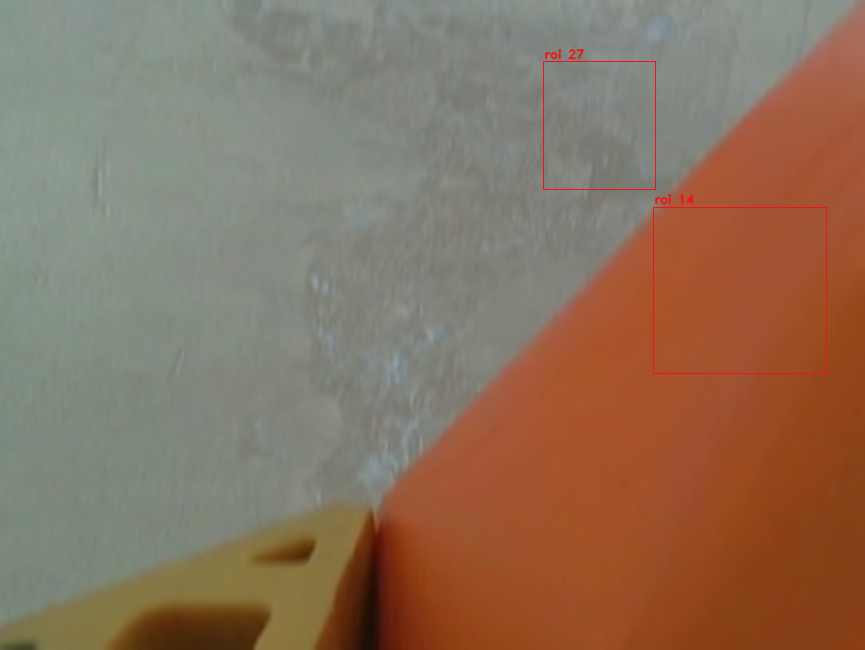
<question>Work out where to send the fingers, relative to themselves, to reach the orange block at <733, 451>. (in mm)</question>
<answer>right 14, up 36, back 27</answer>
